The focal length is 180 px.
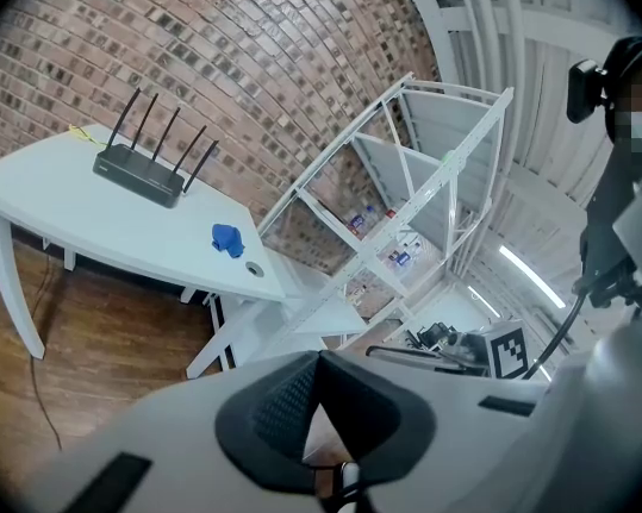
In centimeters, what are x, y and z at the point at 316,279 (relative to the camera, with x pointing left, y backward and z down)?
(3.7, -137.3, 17.5)

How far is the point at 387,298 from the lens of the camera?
3.41 m

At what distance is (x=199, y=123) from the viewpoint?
22.18 inches

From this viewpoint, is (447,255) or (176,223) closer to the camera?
(176,223)

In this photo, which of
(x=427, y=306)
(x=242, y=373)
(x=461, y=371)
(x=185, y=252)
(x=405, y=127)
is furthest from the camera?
(x=427, y=306)

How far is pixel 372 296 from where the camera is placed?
9.413 feet

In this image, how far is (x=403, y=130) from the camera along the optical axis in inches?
42.24

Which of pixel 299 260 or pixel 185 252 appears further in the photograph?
pixel 299 260

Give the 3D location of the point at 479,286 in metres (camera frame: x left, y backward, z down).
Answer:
(-3.948, -3.596, 0.737)

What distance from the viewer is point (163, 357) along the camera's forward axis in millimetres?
677

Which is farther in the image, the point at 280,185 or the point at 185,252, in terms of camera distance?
the point at 280,185

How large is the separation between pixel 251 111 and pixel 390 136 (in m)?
0.91

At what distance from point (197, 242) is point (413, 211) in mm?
653

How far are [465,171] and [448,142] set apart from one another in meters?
0.23

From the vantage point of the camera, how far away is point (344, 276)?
59.0 centimetres

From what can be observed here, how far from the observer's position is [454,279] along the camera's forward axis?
3880 millimetres

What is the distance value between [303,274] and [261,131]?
0.91 m

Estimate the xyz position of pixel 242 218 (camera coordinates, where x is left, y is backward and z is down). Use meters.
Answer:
(0.359, -0.771, -0.175)

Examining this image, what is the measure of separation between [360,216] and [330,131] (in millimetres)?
546

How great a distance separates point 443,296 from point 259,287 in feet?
15.84

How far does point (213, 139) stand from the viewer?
0.64m

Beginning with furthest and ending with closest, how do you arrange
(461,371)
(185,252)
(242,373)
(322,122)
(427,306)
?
(427,306)
(322,122)
(185,252)
(461,371)
(242,373)

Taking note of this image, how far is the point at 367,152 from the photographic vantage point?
3.259 ft
